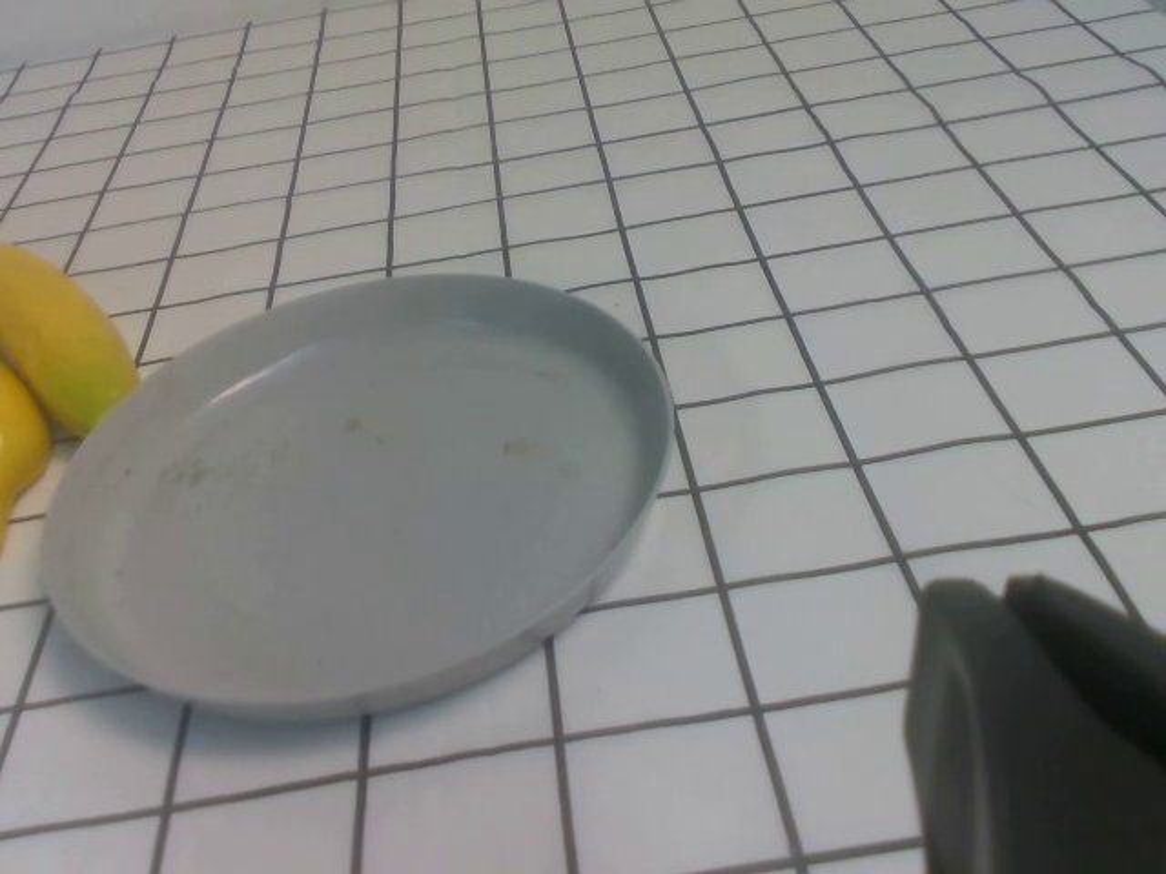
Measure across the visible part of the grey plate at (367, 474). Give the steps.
Actual size ≈ 18.6 cm
Edge pixels: (48, 596), (671, 405)
Size in pixels = sqrt((671 - 48)^2 + (596 - 405)^2) = 652 px
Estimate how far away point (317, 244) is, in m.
0.476
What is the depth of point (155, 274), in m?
0.477
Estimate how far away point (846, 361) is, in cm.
36.7
